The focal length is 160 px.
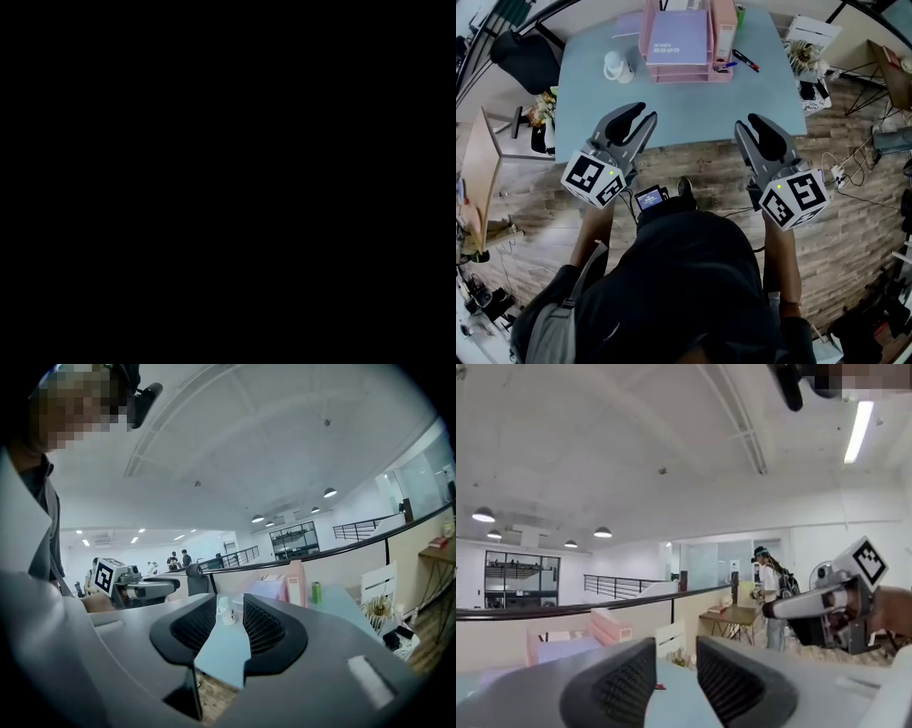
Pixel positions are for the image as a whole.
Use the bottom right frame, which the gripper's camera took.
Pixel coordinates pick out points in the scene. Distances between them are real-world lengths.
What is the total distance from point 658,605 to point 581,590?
19.588 ft

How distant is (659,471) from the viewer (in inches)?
105.93

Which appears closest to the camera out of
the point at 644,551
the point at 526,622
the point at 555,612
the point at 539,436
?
the point at 526,622

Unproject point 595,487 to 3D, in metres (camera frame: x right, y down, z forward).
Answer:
(-2.371, -1.612, 3.990)

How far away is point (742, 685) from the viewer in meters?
0.057

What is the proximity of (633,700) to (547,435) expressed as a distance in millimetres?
3746

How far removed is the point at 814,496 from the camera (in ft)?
9.615

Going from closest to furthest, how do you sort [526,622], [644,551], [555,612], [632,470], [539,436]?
[526,622], [555,612], [539,436], [632,470], [644,551]

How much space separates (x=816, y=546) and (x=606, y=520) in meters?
6.315

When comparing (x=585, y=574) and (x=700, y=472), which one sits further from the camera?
(x=585, y=574)

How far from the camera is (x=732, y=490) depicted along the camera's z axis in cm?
387.0

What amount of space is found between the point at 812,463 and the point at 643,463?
12.292ft

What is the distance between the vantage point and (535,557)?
15.391 feet

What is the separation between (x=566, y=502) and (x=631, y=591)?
3.613 meters

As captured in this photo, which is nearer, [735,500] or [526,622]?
[526,622]

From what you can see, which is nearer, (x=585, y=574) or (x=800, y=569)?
(x=800, y=569)

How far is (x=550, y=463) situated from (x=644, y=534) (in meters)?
3.122

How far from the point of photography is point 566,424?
2.011 metres

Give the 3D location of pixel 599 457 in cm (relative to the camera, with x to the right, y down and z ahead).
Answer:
(-174.2, -188.6, 296.7)

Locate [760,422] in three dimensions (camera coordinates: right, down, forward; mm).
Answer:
(1201, -1915, 2127)

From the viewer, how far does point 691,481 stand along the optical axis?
13.976ft

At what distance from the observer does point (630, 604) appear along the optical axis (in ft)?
3.551

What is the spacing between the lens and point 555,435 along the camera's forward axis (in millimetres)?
2144
